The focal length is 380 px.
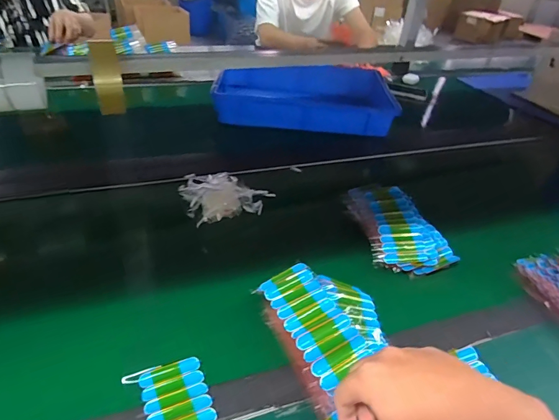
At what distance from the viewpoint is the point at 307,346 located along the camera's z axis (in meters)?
0.393

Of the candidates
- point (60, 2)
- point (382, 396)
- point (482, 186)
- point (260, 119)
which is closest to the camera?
point (382, 396)

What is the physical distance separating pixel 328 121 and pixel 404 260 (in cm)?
44.9

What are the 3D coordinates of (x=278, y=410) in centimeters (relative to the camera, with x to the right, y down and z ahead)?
(-0.1, 20.9, 39.6)

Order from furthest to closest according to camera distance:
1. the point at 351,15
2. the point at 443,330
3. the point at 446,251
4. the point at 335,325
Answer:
the point at 351,15 → the point at 446,251 → the point at 443,330 → the point at 335,325

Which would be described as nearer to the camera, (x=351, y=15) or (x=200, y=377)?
(x=200, y=377)

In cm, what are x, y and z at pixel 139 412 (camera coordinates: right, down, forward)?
(-13.7, 19.8, 37.3)

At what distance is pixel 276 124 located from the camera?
91.3cm

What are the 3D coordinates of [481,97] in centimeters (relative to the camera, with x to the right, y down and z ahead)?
(69.2, -38.7, 131.1)

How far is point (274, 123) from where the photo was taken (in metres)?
0.913

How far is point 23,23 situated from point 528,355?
1.777 meters

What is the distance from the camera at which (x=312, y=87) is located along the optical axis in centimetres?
108.1

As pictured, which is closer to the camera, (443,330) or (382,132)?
(443,330)

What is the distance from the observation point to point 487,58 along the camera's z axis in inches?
60.59

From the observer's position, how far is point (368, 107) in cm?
88.4

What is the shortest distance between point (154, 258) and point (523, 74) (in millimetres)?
1507

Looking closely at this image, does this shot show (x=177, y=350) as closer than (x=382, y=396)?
No

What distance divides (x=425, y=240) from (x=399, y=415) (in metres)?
0.345

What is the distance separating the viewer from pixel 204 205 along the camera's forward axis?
23.89 inches

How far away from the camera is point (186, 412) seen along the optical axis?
0.377 meters

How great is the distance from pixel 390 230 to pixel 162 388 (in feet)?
1.227

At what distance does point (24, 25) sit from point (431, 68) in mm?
1607

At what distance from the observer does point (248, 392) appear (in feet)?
1.305
